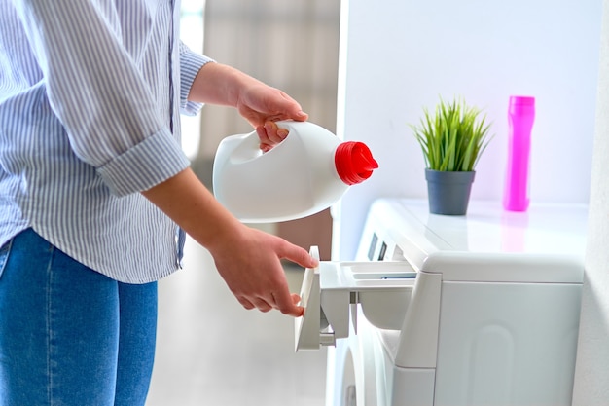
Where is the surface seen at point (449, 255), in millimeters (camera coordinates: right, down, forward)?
(185, 67, 921)

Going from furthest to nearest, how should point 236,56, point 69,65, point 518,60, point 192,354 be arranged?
point 236,56
point 192,354
point 518,60
point 69,65

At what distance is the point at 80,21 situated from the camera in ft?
2.05

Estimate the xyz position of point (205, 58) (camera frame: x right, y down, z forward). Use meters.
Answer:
(-0.14, -0.20, 1.02)

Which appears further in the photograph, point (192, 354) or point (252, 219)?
point (192, 354)

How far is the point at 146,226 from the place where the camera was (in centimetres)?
79

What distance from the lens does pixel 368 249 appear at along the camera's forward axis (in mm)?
1367

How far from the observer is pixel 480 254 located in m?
0.93

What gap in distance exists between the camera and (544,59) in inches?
59.4

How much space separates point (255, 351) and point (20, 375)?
2.07m

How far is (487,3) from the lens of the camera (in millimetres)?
1491

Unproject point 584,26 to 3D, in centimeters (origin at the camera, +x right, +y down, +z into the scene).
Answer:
(58, -36, 149)

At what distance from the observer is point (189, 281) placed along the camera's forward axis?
3570 mm

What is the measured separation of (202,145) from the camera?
416cm

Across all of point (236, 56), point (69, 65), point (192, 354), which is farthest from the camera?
point (236, 56)

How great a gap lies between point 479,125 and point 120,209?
954 mm

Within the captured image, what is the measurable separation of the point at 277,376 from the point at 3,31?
198cm

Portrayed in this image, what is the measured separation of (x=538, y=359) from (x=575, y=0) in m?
0.87

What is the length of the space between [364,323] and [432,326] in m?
0.26

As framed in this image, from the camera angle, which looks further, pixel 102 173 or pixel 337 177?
pixel 337 177

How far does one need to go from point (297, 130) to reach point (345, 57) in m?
0.66

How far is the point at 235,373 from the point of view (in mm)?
2521

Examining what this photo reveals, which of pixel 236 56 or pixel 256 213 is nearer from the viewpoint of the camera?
pixel 256 213
